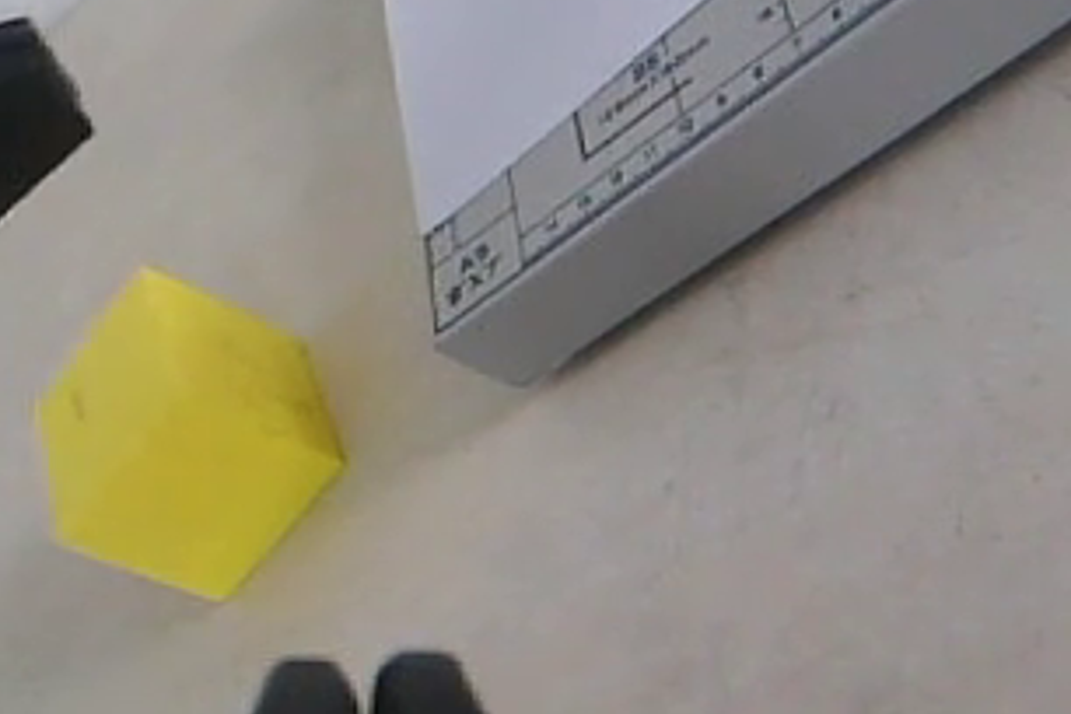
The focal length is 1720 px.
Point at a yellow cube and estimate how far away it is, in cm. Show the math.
Location: (187, 428)
Opposite edges: (105, 559), (269, 323)
Apparent size = sqrt((269 - 105)^2 + (559 - 323)^2) = 287 px
Real size: about 8.5 cm
Depth = focal length * real size / apparent size = 1720 * 8.5 / 287 = 50.9 cm
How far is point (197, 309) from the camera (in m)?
0.500
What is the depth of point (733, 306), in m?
0.398
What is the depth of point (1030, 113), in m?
0.354
